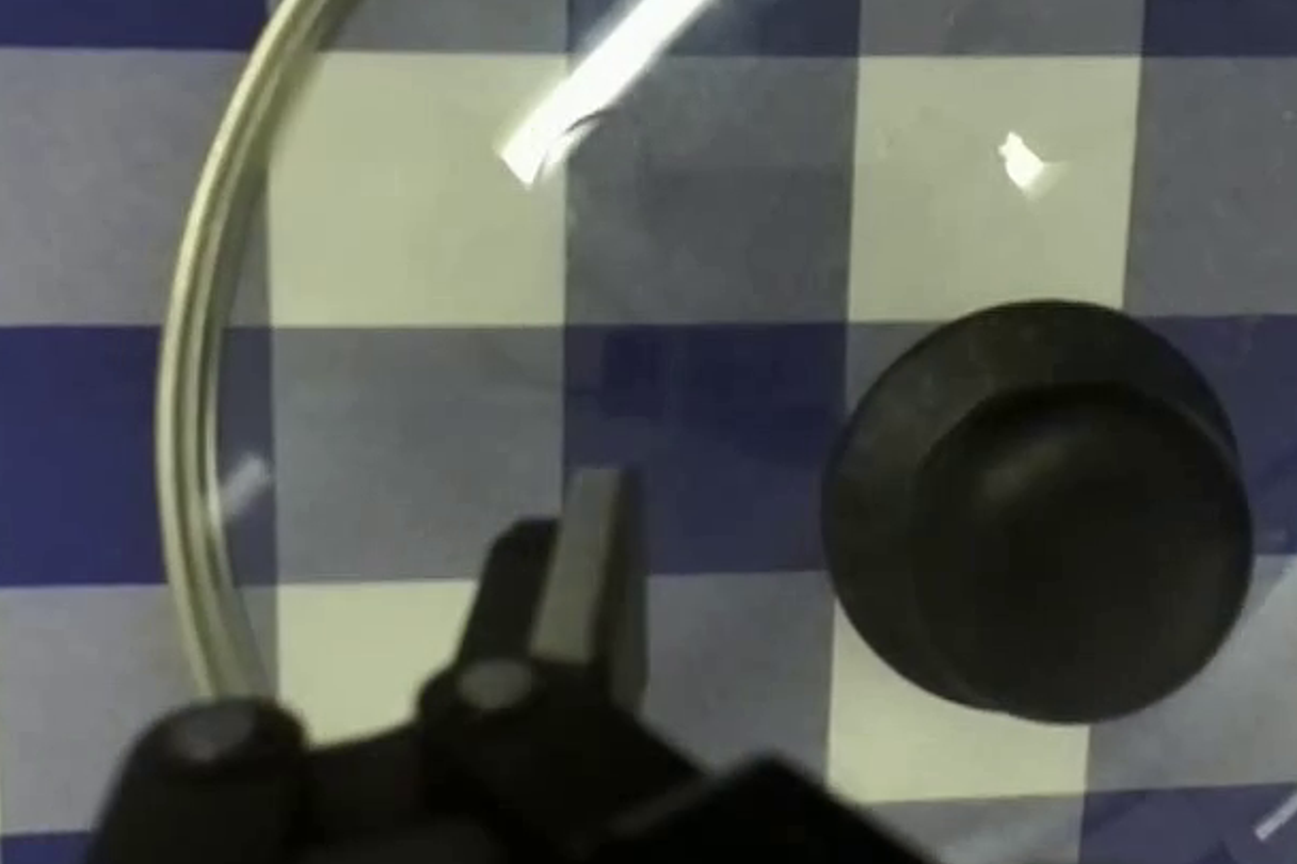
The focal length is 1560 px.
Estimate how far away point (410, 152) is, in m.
0.24
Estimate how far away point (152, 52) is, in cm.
23.2
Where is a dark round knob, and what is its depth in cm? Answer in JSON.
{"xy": [1039, 523], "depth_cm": 20.0}
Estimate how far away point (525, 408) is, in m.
0.25
